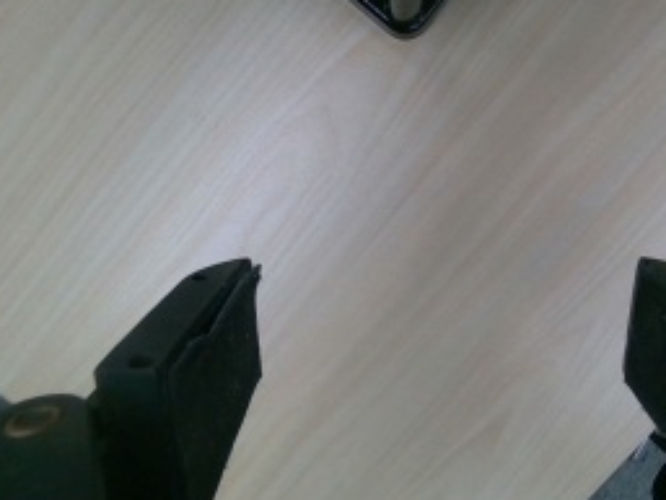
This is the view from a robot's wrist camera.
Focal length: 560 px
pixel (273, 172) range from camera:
0.298 m.
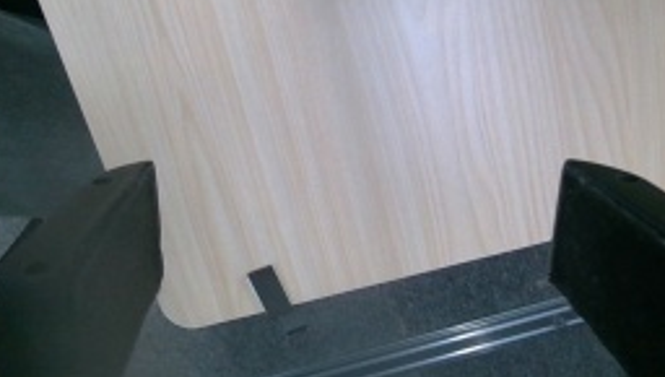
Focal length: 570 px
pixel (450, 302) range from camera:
1.244 m.
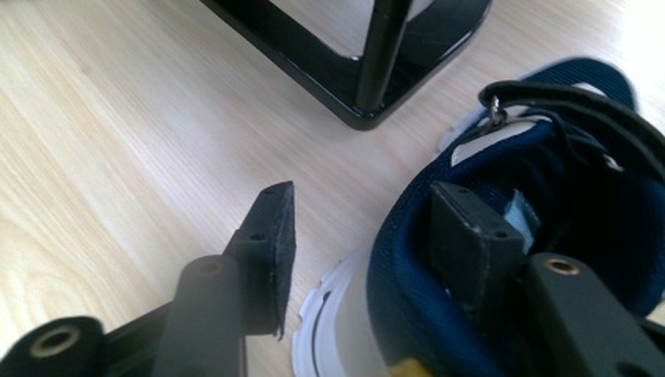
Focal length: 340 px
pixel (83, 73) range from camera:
0.209 m.
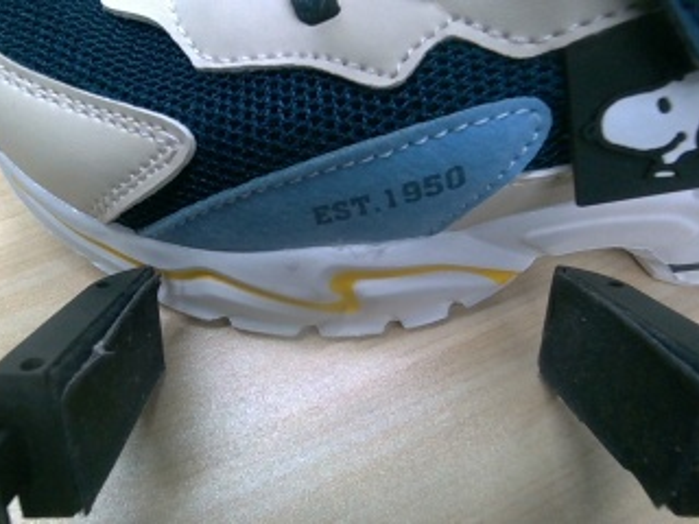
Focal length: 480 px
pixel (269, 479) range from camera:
0.090 m.
